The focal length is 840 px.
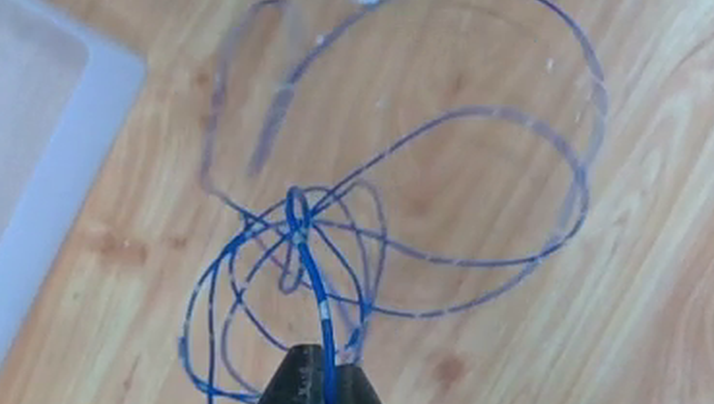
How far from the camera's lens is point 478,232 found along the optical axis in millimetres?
378

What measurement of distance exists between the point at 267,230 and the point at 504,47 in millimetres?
135

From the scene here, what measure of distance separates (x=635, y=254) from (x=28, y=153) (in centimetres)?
29.2

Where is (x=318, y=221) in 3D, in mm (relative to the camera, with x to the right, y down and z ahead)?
(-18, 9, 389)

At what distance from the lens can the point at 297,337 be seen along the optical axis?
0.392m

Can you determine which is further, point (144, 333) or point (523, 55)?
point (144, 333)

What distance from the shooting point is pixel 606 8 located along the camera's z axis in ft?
1.203

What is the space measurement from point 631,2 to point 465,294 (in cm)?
14.4

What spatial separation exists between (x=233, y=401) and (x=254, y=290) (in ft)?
0.182

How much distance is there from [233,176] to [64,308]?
0.362 feet

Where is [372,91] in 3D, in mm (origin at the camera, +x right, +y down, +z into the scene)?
(7, -49, 384)

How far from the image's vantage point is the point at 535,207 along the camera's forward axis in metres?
0.373

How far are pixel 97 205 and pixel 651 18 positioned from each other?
268 mm

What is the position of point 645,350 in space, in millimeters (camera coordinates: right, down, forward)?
(127, 66, 367)

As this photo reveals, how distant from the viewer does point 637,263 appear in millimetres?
367

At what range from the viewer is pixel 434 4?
37.9cm

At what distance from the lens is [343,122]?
387 millimetres

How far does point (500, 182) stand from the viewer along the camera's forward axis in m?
0.376

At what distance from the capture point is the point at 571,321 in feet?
1.219

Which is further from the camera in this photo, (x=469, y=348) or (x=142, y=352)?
(x=142, y=352)

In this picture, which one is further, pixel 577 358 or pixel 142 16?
pixel 142 16
